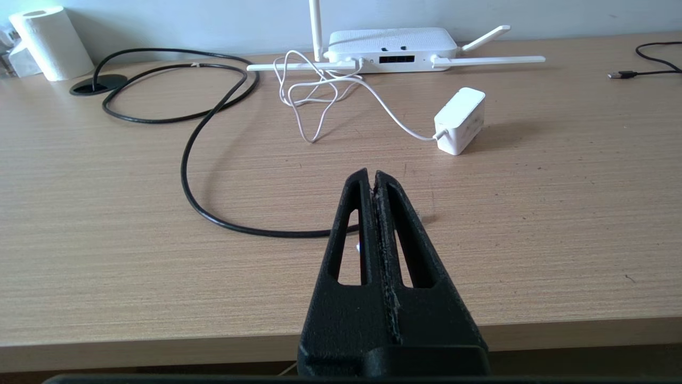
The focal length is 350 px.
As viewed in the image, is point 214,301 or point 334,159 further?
point 334,159

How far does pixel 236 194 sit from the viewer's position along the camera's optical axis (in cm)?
35.1

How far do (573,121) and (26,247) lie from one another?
59.5 centimetres

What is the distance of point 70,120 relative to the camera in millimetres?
489

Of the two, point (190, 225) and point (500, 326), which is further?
point (190, 225)

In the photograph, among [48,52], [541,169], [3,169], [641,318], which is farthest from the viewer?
[48,52]

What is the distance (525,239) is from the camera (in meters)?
0.286

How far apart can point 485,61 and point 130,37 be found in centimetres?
66.2

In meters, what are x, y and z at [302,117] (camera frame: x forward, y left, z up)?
(0.466, 0.053, 0.108)

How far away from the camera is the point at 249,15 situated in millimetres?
649

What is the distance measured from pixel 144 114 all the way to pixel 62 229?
236 mm

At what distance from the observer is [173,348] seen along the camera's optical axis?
243 mm

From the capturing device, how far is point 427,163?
373 millimetres

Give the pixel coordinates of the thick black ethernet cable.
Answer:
(215, 110)

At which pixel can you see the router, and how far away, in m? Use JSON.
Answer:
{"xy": [390, 45], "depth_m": 0.574}

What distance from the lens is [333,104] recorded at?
0.489m

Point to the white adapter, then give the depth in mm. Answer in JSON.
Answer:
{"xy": [460, 121], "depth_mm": 352}

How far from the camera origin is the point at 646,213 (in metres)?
0.303

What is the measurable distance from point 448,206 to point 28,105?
64.5 centimetres

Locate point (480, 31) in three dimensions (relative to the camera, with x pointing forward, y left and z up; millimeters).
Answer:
(657, -264, 316)
